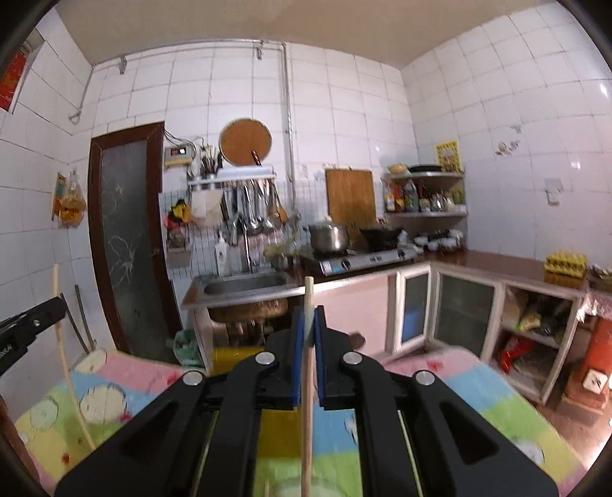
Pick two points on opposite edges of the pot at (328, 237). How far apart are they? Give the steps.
True size ≈ 22.6 cm
Edge pixels: (310, 238), (347, 233)
Size in pixels = √((347 − 310)² + (238 − 233)²) = 37 px
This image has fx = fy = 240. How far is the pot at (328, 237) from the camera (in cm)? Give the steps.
Depth = focal length × true size / size in pixels = 240 × 22.6 / 37 = 146.6 cm
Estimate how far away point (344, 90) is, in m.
1.727
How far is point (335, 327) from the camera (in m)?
1.325
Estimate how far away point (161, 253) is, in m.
1.406
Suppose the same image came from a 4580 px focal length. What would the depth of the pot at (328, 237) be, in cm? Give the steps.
Depth = focal length × true size / size in pixels = 4580 × 22.6 / 37 = 2797.5 cm
